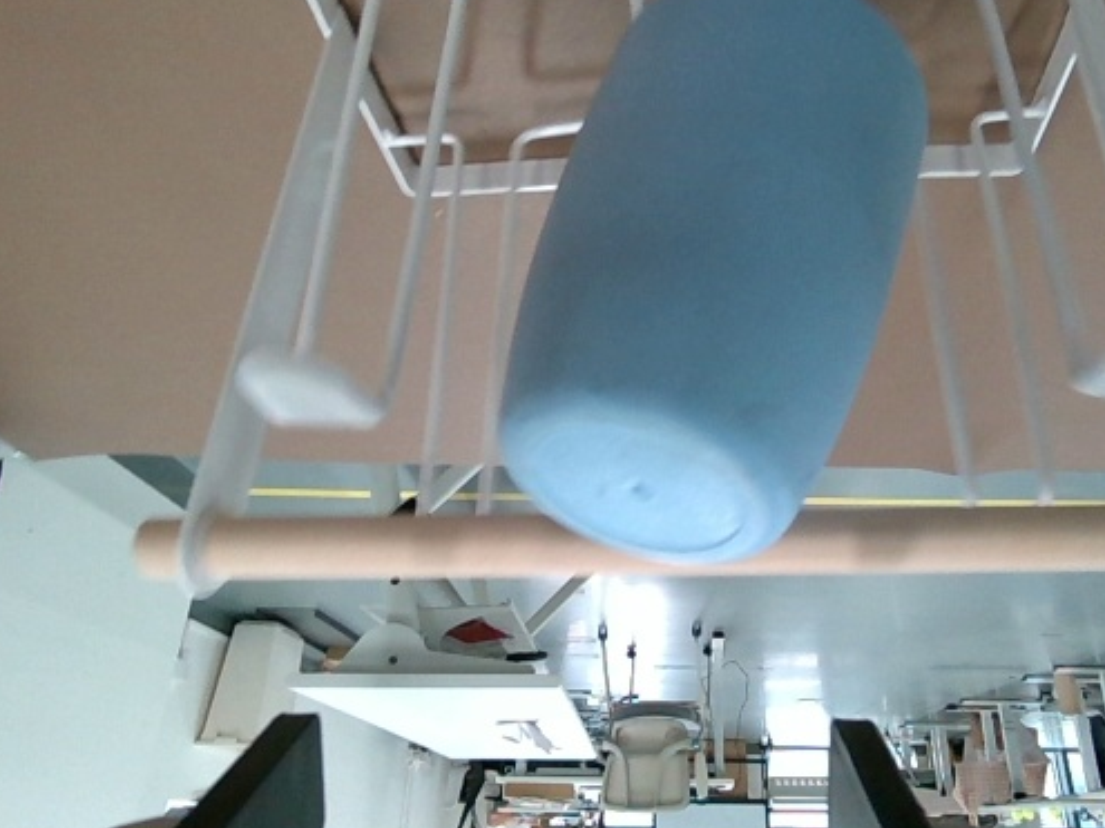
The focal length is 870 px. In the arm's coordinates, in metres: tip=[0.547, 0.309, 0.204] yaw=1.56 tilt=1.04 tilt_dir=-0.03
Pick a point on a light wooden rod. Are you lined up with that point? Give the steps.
Light wooden rod: pixel (985, 541)
Going straight down, the gripper lands at: (587, 560)
Gap right in the picture ≈ 0.083 m
Gap up in the picture ≈ -0.002 m
Picture right, in the arm's axes = (cos(yaw), sin(yaw)) = (cos(1.56), sin(1.56)) = (0.011, 1.000)
Picture up, in the arm's axes = (-sin(yaw), cos(yaw)) = (-1.000, 0.011)
Move = gap right × picture right + gap up × picture up = 0.083 × (0.011, 1.000) + (-0.002) × (-1.000, 0.011) = (0.003, 0.083) m
Goal = tip + move = (0.547, 0.309) + (0.003, 0.083) = (0.550, 0.392) m
Length of the move = √(0.003² + 0.083²) = 0.083 m
Lined up (within 0.02 m)? 0.083 ≥ 0.02, so no
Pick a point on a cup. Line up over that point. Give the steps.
Cup: pixel (706, 273)
Going straight down, the gripper lands at: (587, 560)
Gap right in the picture ≈ 0.020 m
Gap up in the picture ≈ 0.063 m
Picture right, in the arm's axes = (cos(yaw), sin(yaw)) = (cos(1.56), sin(1.56)) = (0.011, 1.000)
Picture up, in the arm's axes = (-sin(yaw), cos(yaw)) = (-1.000, 0.011)
Move = gap right × picture right + gap up × picture up = 0.020 × (0.011, 1.000) + 0.063 × (-1.000, 0.011) = (-0.063, 0.021) m
Goal = tip + move = (0.547, 0.309) + (-0.063, 0.021) = (0.484, 0.330) m
Length of the move = √((-0.063)² + 0.021²) = 0.066 m
Lined up already (within 0.02 m)? 0.066 ≥ 0.02, so no
